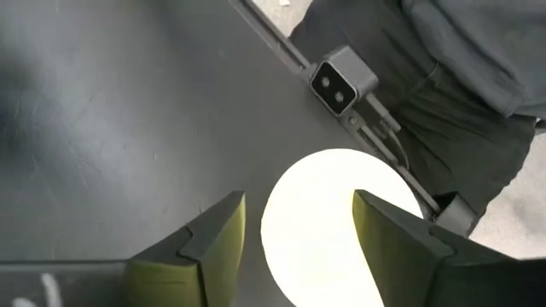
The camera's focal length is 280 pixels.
Does the white plate at pixel [337, 223] lie closer than 0.068 m to the tips of the claw? Answer: Yes.
